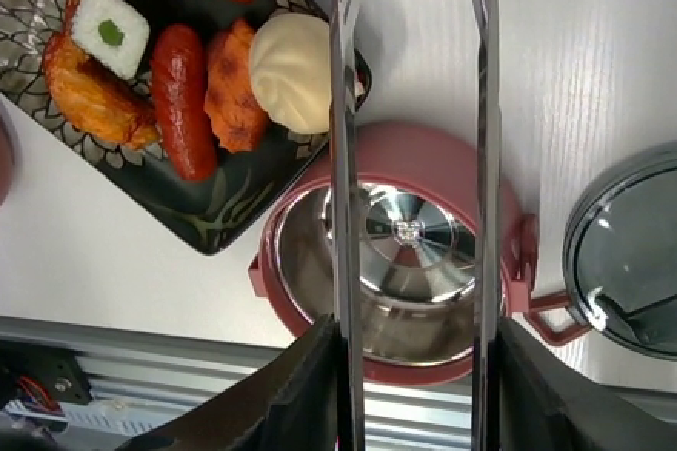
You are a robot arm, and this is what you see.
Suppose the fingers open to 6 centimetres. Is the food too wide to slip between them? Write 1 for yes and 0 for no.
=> 0
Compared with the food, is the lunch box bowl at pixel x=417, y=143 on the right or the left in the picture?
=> right
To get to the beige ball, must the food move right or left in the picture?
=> right
